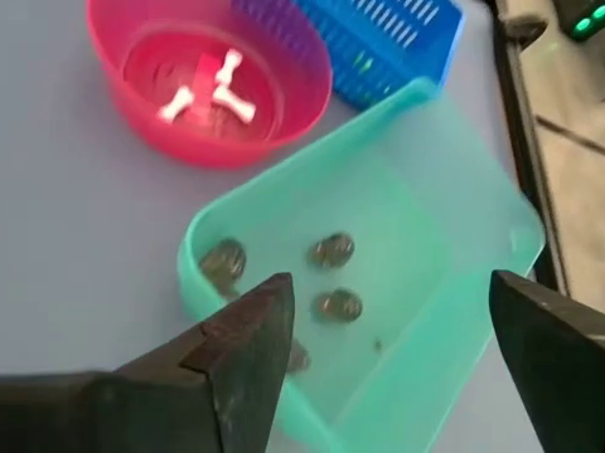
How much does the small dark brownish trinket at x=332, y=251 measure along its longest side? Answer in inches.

1 inch, roughly.

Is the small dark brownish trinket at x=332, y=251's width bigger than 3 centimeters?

No.

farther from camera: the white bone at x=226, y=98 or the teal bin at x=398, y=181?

The teal bin is the more distant one.

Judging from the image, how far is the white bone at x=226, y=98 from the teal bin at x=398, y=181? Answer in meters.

I get 0.13 meters.

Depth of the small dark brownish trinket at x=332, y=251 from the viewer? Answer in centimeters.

The camera is 23 centimeters from the small dark brownish trinket at x=332, y=251.

